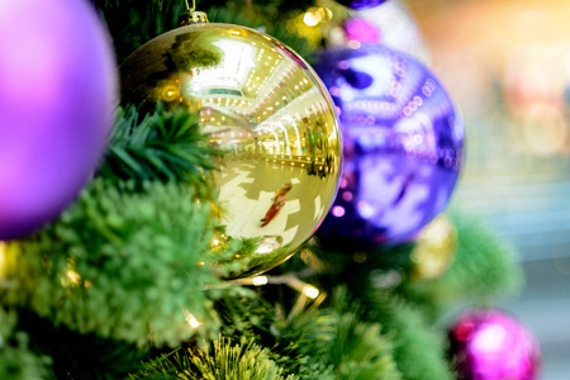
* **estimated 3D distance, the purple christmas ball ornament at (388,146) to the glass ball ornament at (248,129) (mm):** 157
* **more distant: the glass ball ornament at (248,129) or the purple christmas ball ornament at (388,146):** purple christmas ball ornament
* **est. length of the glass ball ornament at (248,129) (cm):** 11.3
